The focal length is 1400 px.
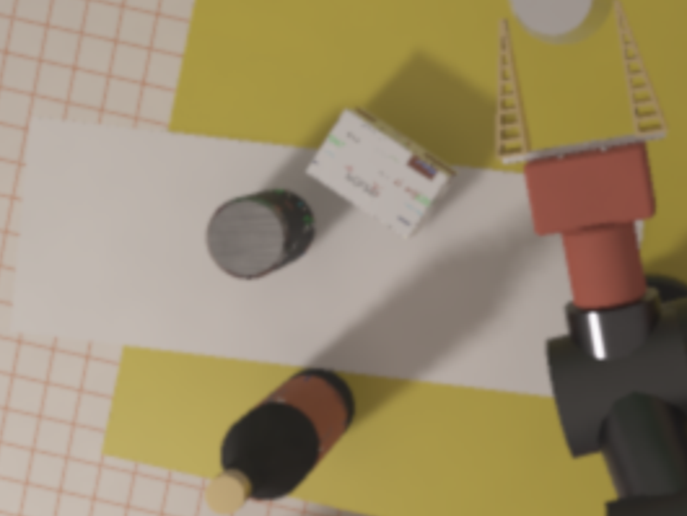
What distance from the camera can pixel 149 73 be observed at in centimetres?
202.3

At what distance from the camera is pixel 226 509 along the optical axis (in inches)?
43.48

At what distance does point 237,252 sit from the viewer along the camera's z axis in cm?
128.0

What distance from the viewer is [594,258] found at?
107.2cm

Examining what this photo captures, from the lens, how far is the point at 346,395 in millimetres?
1364

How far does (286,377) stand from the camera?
1.400 meters

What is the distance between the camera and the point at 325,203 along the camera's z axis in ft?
4.499

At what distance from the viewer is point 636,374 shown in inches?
42.07
